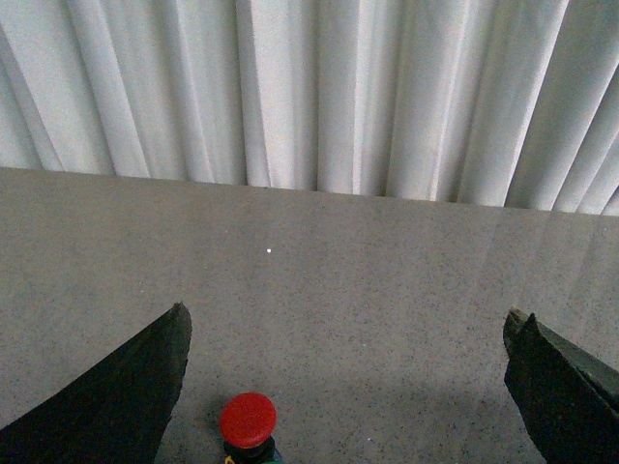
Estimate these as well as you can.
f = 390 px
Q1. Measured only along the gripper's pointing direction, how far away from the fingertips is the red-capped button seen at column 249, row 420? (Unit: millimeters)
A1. Moving straight along its axis, the tool tip reaches the level of the red-capped button seen at column 249, row 420 after 72 mm.

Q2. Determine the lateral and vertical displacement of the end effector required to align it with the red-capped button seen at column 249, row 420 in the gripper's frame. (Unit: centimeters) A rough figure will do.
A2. To center the red-capped button seen at column 249, row 420 on the tool axis, the gripper moves 5 cm to the left and 15 cm down.

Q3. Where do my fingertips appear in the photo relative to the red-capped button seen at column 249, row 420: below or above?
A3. In the photo, the fingertips are above the red-capped button seen at column 249, row 420.

